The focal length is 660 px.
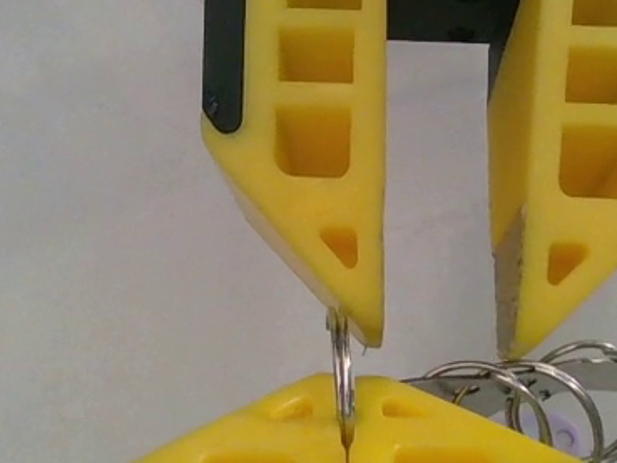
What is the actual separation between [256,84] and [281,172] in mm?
13

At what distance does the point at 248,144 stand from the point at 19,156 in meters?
0.335

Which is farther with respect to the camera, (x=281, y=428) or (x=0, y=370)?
(x=0, y=370)

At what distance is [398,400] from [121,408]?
0.240m

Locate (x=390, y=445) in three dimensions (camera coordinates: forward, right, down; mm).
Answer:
(73, 9, 23)

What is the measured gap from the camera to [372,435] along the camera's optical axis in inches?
2.98

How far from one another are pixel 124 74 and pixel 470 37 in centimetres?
29.7

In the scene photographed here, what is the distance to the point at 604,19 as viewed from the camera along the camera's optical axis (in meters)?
0.094

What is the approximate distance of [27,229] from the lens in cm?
35.8

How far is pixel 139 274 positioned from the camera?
32.8 centimetres

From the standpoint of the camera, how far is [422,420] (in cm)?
7.9

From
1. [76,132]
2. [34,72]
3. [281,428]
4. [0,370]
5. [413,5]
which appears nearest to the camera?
[281,428]

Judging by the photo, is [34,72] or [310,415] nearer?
[310,415]

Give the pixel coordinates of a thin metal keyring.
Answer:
(341, 368)

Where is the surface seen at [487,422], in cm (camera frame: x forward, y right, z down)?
(7.8, 2.1, 2.2)

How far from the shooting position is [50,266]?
343 millimetres

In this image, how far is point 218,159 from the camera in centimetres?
9.3

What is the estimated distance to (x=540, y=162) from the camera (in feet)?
0.288
